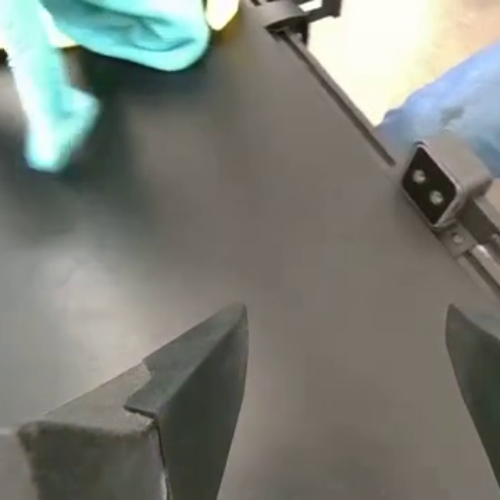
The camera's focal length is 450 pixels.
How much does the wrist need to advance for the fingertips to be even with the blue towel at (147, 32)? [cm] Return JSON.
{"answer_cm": 26.7}
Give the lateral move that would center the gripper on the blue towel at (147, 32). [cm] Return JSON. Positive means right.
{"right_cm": -12.8}
